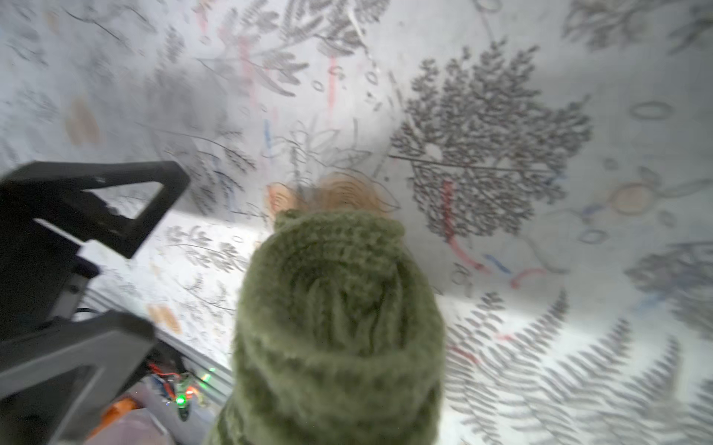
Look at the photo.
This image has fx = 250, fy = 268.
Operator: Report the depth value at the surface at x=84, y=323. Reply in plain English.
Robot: Maybe 8.3 cm.
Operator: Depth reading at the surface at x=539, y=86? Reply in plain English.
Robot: 7.4 cm from the camera.
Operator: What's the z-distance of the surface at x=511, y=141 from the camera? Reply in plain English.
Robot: The surface at x=511, y=141 sits about 8.2 cm away.
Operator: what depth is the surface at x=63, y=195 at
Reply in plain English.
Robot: 13.6 cm.
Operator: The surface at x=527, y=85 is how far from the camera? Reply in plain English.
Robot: Roughly 7.5 cm.
